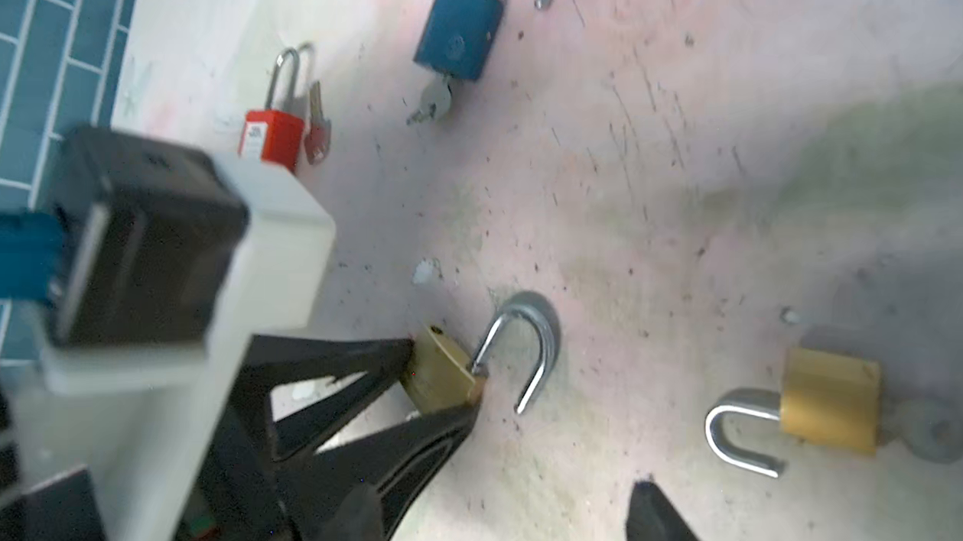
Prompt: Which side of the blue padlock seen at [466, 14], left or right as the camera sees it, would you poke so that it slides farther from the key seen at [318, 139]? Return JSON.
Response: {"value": "left"}

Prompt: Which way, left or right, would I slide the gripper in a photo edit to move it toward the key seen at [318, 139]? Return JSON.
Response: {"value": "left"}

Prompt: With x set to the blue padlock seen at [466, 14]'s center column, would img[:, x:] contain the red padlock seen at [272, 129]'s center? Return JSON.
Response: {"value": "no"}

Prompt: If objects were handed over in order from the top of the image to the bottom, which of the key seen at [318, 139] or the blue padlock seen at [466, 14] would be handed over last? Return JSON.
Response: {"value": "the key"}

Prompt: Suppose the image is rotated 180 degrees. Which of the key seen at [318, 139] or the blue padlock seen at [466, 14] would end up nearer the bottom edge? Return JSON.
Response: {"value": "the blue padlock"}

